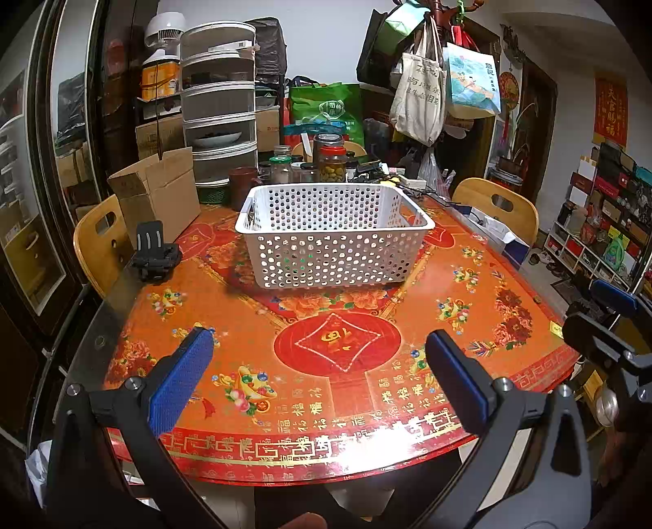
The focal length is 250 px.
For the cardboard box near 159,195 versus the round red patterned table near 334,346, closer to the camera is the round red patterned table.
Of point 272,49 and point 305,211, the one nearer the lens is point 305,211.
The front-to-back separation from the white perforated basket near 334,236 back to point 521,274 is 0.118 m.
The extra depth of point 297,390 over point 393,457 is 0.075 m.
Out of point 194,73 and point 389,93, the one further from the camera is point 389,93.
